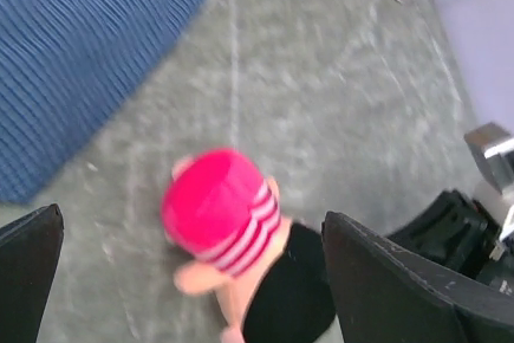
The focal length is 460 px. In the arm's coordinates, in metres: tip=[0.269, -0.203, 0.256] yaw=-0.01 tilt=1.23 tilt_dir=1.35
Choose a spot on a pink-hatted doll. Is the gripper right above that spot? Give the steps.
Pink-hatted doll: pixel (257, 257)
Where the gripper would land: (41, 264)
Offset right in the picture ≈ 0.136 m
Offset up in the picture ≈ 0.007 m
Picture right, in the arm's axes = (cos(yaw), sin(yaw)) = (cos(-0.01), sin(-0.01)) = (1.000, -0.010)
Picture up, in the arm's axes = (-sin(yaw), cos(yaw)) = (0.010, 1.000)
Move = offset right × picture right + offset up × picture up = 0.136 × (1.000, -0.010) + 0.007 × (0.010, 1.000) = (0.136, 0.006) m
Target = tip + move = (0.269, -0.203) + (0.136, 0.006) = (0.405, -0.197) m
Distance to move = √(0.136² + 0.006²) = 0.136 m
Lined up (within 0.02 m)? 0.136 ≥ 0.02, so no
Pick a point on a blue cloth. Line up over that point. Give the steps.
Blue cloth: pixel (20, 1)
Where the gripper would land: (41, 264)
Offset right in the picture ≈ -0.045 m
Offset up in the picture ≈ 0.182 m
Picture right, in the arm's axes = (cos(yaw), sin(yaw)) = (cos(-0.01), sin(-0.01)) = (1.000, -0.010)
Picture up, in the arm's axes = (-sin(yaw), cos(yaw)) = (0.010, 1.000)
Move = offset right × picture right + offset up × picture up = -0.045 × (1.000, -0.010) + 0.182 × (0.010, 1.000) = (-0.043, 0.182) m
Target = tip + move = (0.269, -0.203) + (-0.043, 0.182) = (0.226, -0.021) m
Distance to move = √((-0.043)² + 0.182²) = 0.187 m
Lined up before moving (within 0.02 m)? 0.187 ≥ 0.02, so no
